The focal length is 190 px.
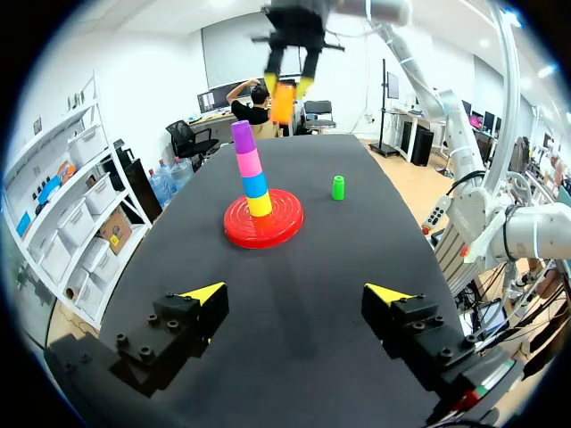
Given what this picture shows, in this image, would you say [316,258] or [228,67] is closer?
[316,258]

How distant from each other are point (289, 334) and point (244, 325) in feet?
0.212

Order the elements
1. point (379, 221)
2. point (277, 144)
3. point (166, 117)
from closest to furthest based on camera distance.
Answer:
point (379, 221), point (277, 144), point (166, 117)

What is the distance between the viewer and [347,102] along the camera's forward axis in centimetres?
276.6

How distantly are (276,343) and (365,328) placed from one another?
121mm

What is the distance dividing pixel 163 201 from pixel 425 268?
2362 millimetres

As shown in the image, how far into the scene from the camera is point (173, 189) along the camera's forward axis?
6.374 ft

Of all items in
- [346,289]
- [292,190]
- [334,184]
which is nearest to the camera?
[346,289]

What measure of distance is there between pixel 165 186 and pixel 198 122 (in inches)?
42.73

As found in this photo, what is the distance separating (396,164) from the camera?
7.818 ft

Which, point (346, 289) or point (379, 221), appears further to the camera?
point (379, 221)

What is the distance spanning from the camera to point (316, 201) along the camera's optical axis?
446mm

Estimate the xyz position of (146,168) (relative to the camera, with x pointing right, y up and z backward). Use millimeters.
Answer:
(-1822, 616, -1736)

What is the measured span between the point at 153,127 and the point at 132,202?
124.4 centimetres

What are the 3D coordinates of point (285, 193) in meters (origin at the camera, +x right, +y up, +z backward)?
(-0.022, 0.058, -0.438)

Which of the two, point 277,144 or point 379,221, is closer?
point 379,221

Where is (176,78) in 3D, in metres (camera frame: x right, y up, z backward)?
(-1.832, 2.158, -1.871)

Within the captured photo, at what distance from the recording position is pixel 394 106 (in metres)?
2.424

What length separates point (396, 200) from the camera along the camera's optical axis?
1.402 feet

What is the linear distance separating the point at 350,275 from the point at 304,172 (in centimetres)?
36.7

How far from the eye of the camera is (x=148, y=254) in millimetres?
339

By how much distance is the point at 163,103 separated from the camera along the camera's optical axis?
5.905 ft

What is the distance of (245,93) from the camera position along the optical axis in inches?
96.87
